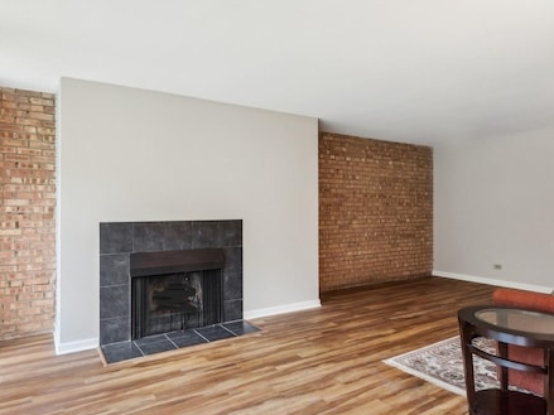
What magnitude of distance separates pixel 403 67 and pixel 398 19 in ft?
2.76

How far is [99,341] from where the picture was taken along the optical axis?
10.8 ft

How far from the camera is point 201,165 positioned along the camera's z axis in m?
3.86

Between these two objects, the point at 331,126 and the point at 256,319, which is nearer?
the point at 256,319

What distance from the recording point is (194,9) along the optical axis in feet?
7.08

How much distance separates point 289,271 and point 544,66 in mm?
3134

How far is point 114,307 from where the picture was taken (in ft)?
11.0

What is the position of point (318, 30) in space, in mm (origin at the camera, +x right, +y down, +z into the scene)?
(268, -1150, 2439)

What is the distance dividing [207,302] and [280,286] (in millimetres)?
945

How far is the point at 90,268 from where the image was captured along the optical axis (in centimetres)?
331

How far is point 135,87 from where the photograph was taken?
11.4 feet

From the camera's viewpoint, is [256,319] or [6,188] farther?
[256,319]

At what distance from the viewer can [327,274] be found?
5608mm

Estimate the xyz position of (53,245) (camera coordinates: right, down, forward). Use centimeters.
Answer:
(-226, 38, 363)

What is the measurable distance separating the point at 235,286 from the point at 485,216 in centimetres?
464

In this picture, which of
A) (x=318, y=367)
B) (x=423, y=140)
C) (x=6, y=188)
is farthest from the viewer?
(x=423, y=140)

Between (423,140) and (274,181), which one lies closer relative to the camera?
(274,181)

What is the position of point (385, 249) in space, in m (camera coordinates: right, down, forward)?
(1.84, 0.71, 6.32)

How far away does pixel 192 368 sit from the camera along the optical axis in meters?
2.85

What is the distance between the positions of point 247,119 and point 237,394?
285 centimetres

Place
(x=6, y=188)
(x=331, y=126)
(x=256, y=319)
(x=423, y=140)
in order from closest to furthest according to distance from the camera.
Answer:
(x=6, y=188) < (x=256, y=319) < (x=331, y=126) < (x=423, y=140)

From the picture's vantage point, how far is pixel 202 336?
11.7 feet

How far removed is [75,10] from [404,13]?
1946 mm
